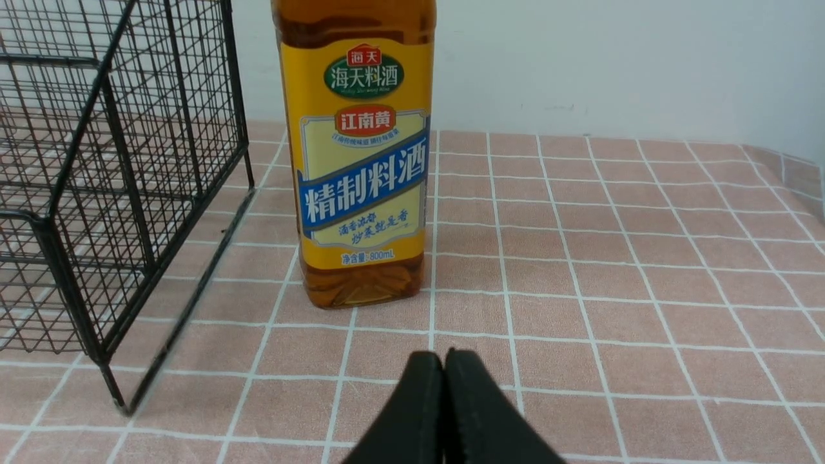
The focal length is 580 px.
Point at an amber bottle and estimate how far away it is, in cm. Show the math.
Pixel: (358, 180)
Edges: (290, 154), (428, 154)
Size in pixels = 428 − 290 = 138 px
True size ≈ 8.5 cm
Depth = focal length × true size / size in pixels = 580 × 8.5 / 138 = 35.7 cm
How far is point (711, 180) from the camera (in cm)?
63.3
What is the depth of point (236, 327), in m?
0.418
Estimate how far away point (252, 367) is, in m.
0.387
